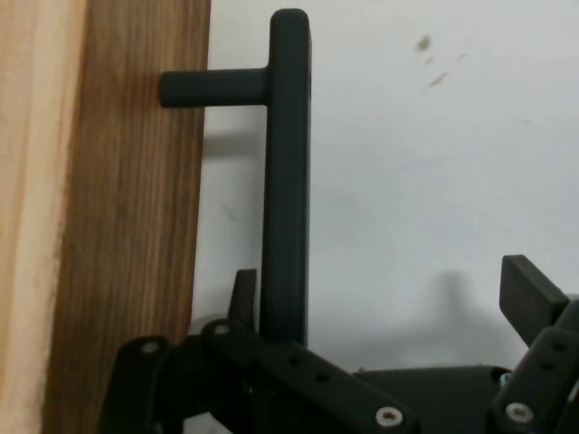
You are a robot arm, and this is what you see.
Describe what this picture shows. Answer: A black gripper is beside a dark bar-shaped handle attached to a wooden surface, with a plain whitish surface behind them.
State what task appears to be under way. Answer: The gripper seems to be reaching for or pulling a handle, perhaps to open a drawer or door.
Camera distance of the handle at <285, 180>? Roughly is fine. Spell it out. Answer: Seventeen centimetres.
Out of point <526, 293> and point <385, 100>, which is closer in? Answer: Point <526, 293>.
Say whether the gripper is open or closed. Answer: Open, with its fingers wide apart.
